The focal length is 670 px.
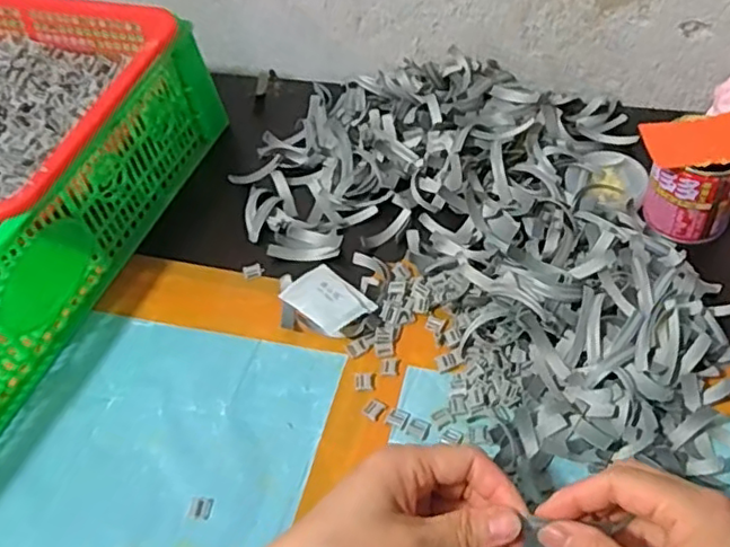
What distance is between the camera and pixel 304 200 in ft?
1.883

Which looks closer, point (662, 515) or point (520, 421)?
point (662, 515)

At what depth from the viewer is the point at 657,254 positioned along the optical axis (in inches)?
18.54

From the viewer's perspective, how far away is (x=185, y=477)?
419 mm

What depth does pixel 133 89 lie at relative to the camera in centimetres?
52.6

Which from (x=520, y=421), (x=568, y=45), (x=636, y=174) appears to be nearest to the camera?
(x=520, y=421)

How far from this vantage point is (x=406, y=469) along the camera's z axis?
1.046 ft

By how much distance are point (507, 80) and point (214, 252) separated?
300 millimetres

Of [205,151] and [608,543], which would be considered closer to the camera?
[608,543]

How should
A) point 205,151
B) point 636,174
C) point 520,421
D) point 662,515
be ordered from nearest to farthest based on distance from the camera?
point 662,515 < point 520,421 < point 636,174 < point 205,151

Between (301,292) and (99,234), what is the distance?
164mm

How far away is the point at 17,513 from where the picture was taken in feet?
1.380

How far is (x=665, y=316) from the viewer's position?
403 millimetres

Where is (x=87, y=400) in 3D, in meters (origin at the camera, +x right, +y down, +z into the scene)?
(-0.181, 0.086, 0.468)

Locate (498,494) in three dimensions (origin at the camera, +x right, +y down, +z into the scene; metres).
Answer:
(0.067, 0.111, 0.321)

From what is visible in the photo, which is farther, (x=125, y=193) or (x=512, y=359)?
(x=125, y=193)

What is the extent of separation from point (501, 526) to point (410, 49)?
459mm

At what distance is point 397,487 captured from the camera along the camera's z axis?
0.313 metres

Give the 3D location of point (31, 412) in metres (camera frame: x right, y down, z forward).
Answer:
(-0.217, 0.093, 0.470)

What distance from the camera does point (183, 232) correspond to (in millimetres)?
580

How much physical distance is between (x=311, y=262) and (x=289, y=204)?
7.3 cm

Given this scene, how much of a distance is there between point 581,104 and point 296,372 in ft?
1.198

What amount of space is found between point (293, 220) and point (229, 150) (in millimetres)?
144
